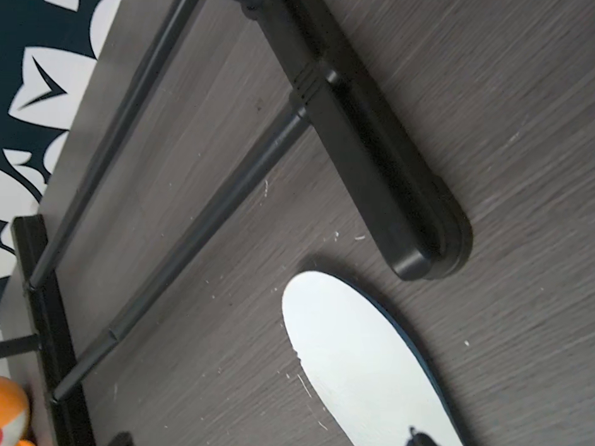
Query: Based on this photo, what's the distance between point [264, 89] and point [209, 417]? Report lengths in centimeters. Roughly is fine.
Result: Roughly 27 cm.
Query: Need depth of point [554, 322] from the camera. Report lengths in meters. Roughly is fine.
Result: 0.20 m.
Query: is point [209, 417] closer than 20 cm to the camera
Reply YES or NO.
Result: NO
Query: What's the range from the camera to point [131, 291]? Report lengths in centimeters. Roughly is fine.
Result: Close to 47 cm.
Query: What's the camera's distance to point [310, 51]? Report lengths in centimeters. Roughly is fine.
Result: Roughly 24 cm from the viewpoint.
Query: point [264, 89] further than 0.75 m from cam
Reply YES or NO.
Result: NO
